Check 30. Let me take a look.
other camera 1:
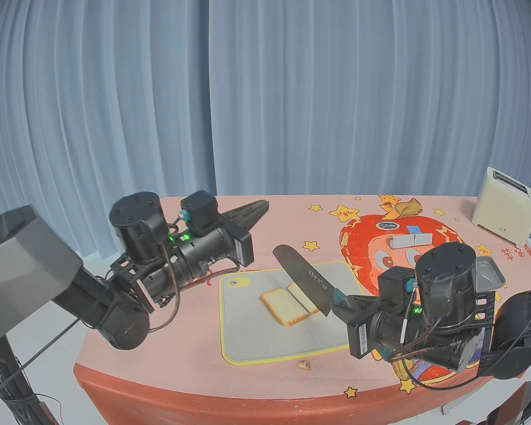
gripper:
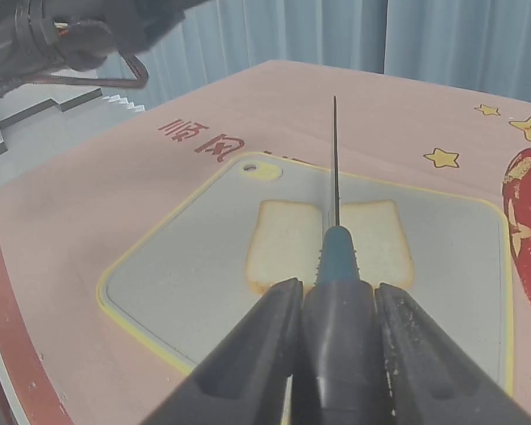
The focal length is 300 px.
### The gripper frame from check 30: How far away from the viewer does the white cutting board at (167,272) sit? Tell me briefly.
The depth is 0.219 metres.

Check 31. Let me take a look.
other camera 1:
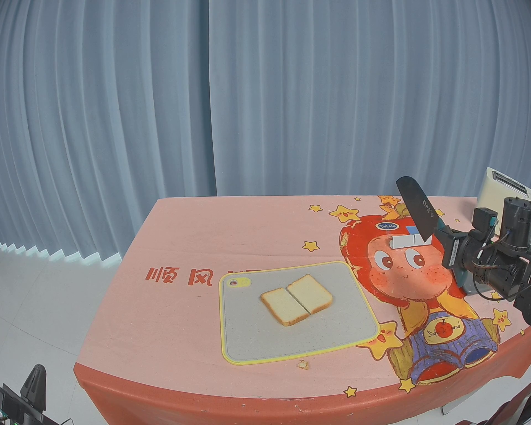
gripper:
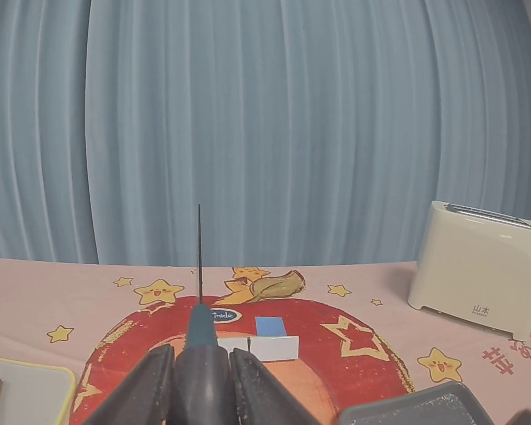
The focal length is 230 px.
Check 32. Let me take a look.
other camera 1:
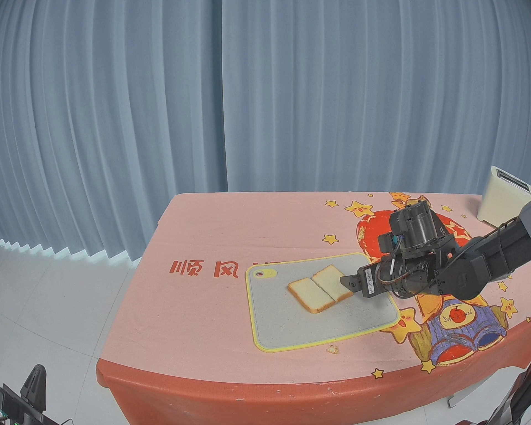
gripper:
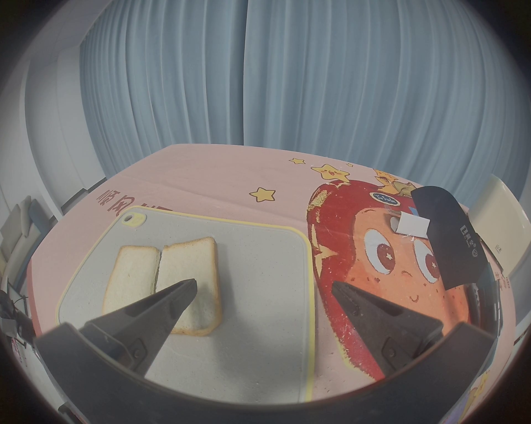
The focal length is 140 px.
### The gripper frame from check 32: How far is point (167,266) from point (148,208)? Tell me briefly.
Straight line: 0.120 metres.

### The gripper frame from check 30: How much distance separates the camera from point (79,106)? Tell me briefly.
2.787 metres from the camera.

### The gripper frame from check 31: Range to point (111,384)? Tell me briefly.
About 0.162 metres from the camera.

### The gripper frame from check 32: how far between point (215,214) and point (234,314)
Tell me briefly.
roughly 0.113 metres

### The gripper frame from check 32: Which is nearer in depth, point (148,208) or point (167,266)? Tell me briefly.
Point (167,266), by the look of it.

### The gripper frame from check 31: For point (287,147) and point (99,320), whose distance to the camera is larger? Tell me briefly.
Point (287,147), it's more distant.

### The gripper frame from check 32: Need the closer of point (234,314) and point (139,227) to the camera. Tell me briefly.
That's point (234,314).

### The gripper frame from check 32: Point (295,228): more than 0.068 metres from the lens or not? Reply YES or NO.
YES

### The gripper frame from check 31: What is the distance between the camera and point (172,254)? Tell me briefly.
Depth: 0.954 metres.

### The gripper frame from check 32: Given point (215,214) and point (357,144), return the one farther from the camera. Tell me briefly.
Point (357,144).

